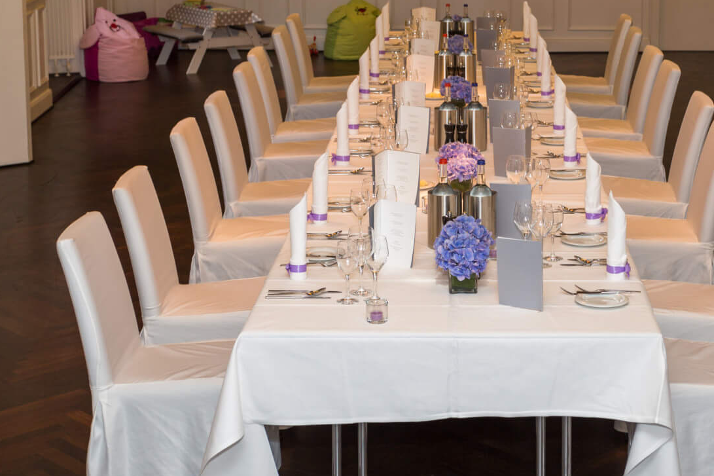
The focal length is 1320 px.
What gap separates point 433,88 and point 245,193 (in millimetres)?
1615

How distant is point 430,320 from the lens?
3277 millimetres

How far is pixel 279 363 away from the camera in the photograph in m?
3.25

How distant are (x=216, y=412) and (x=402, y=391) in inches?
17.9

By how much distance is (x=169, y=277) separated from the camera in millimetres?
4351

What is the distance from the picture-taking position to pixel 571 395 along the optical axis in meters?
3.22

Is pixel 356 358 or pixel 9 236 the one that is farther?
pixel 9 236

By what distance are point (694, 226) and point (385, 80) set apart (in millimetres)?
2452

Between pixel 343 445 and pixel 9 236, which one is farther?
pixel 9 236

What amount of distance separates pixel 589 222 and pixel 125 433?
1524 millimetres

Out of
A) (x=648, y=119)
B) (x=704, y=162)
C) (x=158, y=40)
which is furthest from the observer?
(x=158, y=40)

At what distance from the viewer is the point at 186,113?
10.0m

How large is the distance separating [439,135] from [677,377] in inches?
77.2

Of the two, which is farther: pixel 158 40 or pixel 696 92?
pixel 158 40

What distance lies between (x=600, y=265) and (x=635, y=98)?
11.2 ft

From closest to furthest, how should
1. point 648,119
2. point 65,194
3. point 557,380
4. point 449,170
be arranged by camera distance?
point 557,380 < point 449,170 < point 648,119 < point 65,194

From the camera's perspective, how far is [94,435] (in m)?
3.65

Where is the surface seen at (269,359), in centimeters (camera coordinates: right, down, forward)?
(-21, 29, 325)

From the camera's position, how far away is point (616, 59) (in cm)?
795

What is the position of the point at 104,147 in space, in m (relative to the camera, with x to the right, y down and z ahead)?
(-1.65, -0.60, 8.80)

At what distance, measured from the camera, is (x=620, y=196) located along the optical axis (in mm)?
5341

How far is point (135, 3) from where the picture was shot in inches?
540

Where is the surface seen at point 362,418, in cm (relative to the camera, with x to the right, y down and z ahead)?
(2, 44, 328)
